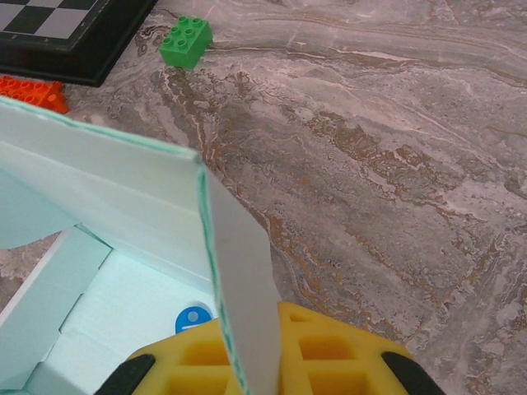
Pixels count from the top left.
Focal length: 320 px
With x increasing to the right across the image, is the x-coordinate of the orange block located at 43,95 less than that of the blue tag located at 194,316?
Yes

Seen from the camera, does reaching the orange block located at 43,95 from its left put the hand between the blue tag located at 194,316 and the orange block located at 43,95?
No

